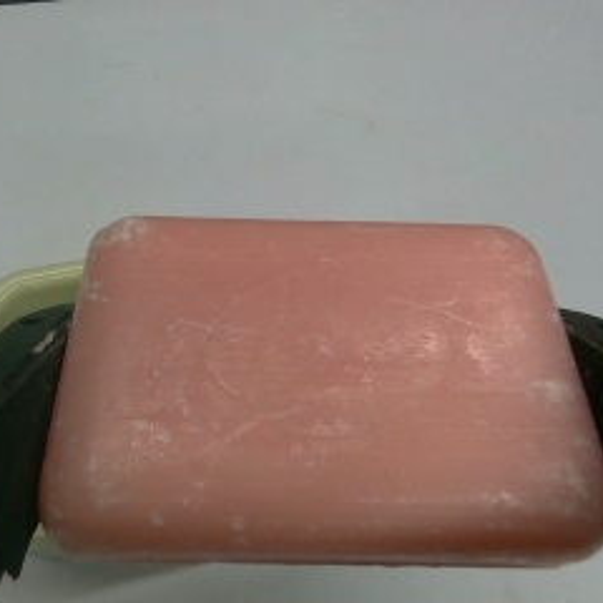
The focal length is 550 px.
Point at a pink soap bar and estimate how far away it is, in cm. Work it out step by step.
Location: (322, 410)
Edge pixels: (60, 387), (583, 397)
Apparent span = √((583 - 60)² + (397 - 387)²) = 523 px
Physical span ≈ 7.1 cm
Distance from the camera = focal length · physical span / apparent span = 550 · 7.1 / 523 = 7.5 cm
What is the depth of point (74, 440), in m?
0.068
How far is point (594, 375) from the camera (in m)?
0.077
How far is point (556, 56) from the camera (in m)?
0.326
